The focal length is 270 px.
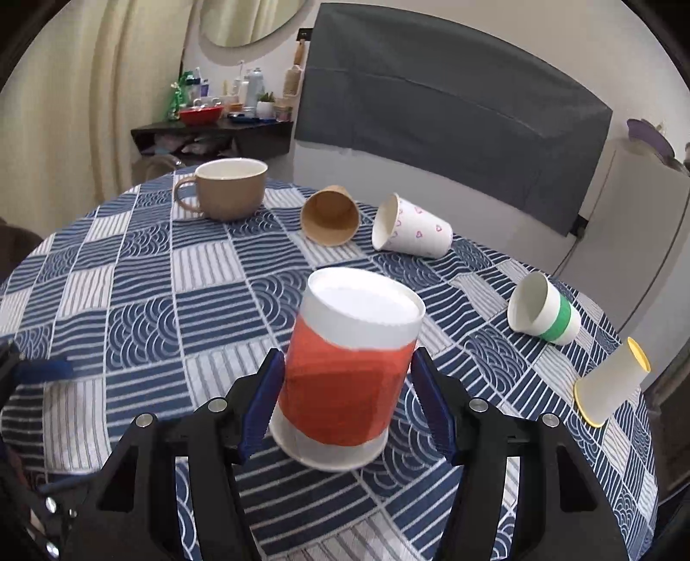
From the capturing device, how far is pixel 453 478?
0.437 feet

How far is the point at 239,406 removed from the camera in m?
0.075

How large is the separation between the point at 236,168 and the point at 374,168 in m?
0.675

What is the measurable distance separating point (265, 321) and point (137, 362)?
0.113 meters

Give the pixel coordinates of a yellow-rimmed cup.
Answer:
(613, 380)

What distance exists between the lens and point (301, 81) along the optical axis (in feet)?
2.506

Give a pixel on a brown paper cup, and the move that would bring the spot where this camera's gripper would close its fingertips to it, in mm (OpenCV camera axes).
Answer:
(330, 216), offset (-19, -128, 206)

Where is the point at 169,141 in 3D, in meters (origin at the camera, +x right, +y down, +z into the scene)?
(-0.673, -0.562, 0.742)

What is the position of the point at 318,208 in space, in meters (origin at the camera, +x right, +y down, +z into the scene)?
(-0.032, -0.097, 0.316)

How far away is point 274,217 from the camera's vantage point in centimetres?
34.7

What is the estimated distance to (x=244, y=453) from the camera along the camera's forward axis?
61 mm

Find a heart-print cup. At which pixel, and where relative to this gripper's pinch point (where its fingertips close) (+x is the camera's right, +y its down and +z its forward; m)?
(414, 231), offset (0.082, -0.102, 0.170)

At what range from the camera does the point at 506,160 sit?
2.339ft

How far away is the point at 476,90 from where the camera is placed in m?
0.613

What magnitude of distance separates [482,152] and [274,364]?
0.942m

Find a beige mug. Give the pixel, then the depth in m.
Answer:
(229,186), 0.277 m

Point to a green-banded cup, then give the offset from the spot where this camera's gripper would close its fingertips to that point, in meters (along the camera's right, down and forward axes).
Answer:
(544,311), offset (0.210, -0.011, 0.092)

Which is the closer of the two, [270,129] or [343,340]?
[343,340]

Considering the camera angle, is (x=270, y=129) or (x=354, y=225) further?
(x=270, y=129)

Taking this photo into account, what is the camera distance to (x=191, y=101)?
0.791 meters

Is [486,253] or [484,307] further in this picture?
[486,253]

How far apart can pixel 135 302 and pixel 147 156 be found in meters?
1.033

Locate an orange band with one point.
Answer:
(345, 380)
